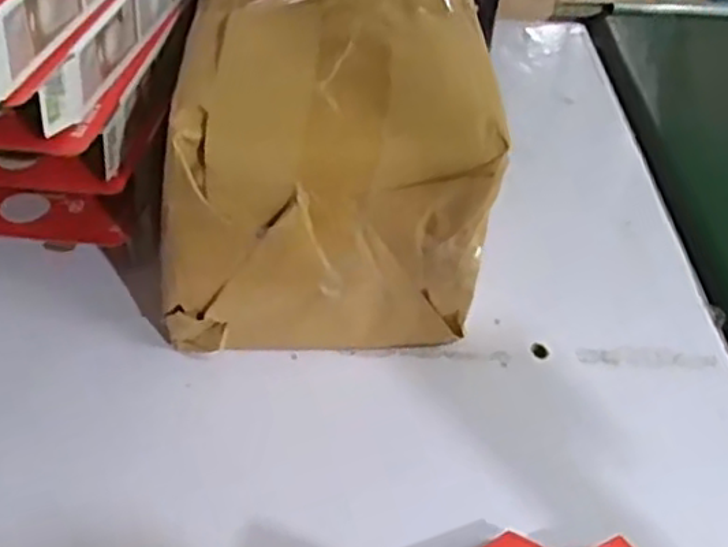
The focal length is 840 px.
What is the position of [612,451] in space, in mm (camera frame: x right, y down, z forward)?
(193, 140, 663)

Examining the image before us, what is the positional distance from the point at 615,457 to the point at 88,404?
42.3cm

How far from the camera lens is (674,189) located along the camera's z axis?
0.94 metres

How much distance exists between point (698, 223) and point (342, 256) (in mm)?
437

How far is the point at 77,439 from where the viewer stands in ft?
2.13

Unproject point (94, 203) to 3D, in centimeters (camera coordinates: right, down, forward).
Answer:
(-24.6, -6.4, 76.1)

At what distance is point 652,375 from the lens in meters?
0.72

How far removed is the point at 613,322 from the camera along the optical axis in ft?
2.73

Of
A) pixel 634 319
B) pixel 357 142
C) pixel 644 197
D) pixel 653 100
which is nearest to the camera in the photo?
pixel 357 142

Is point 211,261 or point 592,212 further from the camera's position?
point 592,212

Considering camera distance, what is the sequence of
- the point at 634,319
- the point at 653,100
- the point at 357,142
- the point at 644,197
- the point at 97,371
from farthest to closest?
1. the point at 653,100
2. the point at 644,197
3. the point at 634,319
4. the point at 97,371
5. the point at 357,142

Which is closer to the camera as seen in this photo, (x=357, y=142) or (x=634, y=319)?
(x=357, y=142)

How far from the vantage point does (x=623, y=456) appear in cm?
66.0

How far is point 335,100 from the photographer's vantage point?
0.63m

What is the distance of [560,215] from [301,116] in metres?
0.45

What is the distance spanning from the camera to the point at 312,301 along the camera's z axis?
682mm

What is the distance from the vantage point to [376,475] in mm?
645

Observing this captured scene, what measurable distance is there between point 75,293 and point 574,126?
641mm

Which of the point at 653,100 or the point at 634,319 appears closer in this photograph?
the point at 634,319

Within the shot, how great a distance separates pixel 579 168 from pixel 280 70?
488 mm

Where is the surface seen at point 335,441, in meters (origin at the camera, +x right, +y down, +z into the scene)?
(-0.024, 0.134, 0.667)

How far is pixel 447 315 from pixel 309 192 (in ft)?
0.56

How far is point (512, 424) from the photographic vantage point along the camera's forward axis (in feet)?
2.23
